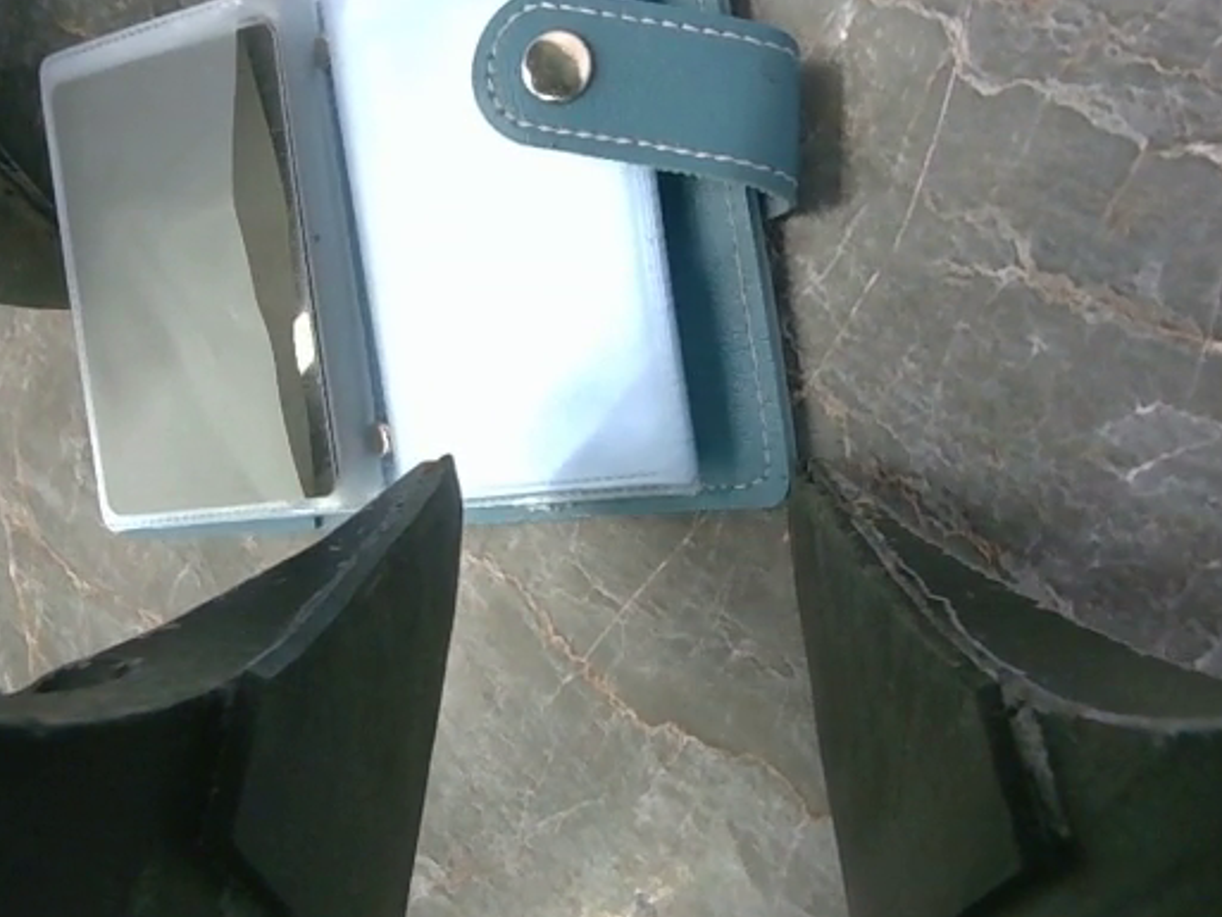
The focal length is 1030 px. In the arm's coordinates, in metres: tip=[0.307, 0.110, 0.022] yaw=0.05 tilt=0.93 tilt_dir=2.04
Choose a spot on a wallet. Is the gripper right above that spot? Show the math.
Wallet: at (425, 182)
Going straight down, the gripper lands at: (647, 472)
Offset right in the picture ≈ -0.042 m
Offset up in the picture ≈ 0.046 m
Picture right, in the arm's axes = (cos(yaw), sin(yaw)) = (cos(0.05), sin(0.05)) = (0.999, 0.050)
Picture up, in the arm's axes = (-sin(yaw), cos(yaw)) = (-0.050, 0.999)
Move = offset right * picture right + offset up * picture up = -0.042 * (0.999, 0.050) + 0.046 * (-0.050, 0.999) = (-0.044, 0.044) m
Target = tip + move = (0.307, 0.110) + (-0.044, 0.044) = (0.263, 0.154) m
Distance to move = sqrt((-0.044)^2 + 0.044^2) = 0.062 m
Lined up (within 0.02 m)? 0.062 >= 0.02, so no
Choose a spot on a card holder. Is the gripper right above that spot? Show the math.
Card holder: at (241, 439)
Going straight down, the gripper lands at: (647, 472)
Offset right in the picture ≈ -0.081 m
Offset up in the picture ≈ 0.001 m
Picture right, in the arm's axes = (cos(yaw), sin(yaw)) = (cos(0.05), sin(0.05)) = (0.999, 0.050)
Picture up, in the arm's axes = (-sin(yaw), cos(yaw)) = (-0.050, 0.999)
Move = offset right * picture right + offset up * picture up = -0.081 * (0.999, 0.050) + 0.001 * (-0.050, 0.999) = (-0.081, -0.003) m
Target = tip + move = (0.307, 0.110) + (-0.081, -0.003) = (0.226, 0.107) m
Distance to move = sqrt((-0.081)^2 + (-0.003)^2) = 0.081 m
Lined up (within 0.02 m)? 0.081 >= 0.02, so no
